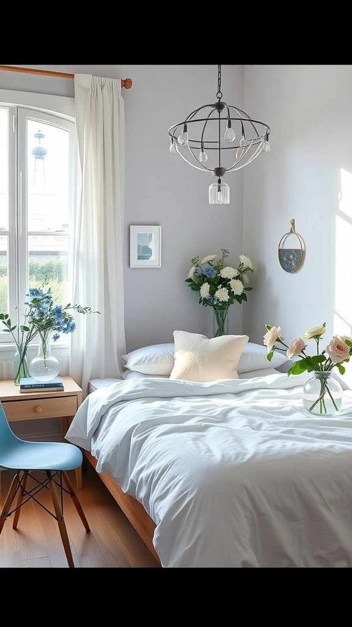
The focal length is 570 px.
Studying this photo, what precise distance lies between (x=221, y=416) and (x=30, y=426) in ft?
5.62

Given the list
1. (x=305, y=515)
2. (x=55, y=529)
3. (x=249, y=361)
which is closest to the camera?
(x=305, y=515)

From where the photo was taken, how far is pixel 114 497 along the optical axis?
9.02 ft

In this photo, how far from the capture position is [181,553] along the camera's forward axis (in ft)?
5.54

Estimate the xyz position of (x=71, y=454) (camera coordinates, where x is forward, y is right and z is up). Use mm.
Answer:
(2604, -477, -641)

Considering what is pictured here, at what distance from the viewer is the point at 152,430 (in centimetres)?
235

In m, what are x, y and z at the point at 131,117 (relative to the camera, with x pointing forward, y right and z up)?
(3.91, -0.30, 1.33)

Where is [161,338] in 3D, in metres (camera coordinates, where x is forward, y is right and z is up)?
(4.12, -0.11, -0.18)

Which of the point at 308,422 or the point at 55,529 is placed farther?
the point at 55,529

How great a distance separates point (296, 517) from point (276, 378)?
1332 millimetres

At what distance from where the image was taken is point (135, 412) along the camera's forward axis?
258 centimetres

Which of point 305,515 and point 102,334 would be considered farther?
point 102,334

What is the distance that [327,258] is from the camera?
3.35 meters

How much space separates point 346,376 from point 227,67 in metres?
2.45

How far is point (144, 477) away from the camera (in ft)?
6.82

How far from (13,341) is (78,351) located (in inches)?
16.6

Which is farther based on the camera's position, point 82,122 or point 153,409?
point 82,122

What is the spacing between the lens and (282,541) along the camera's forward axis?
1.76 m

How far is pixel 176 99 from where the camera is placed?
13.2 feet

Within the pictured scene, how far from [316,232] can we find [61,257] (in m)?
1.67

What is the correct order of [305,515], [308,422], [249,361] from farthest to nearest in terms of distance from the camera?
[249,361]
[308,422]
[305,515]

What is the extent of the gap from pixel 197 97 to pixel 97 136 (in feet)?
2.82

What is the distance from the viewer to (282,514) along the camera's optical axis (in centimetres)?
180
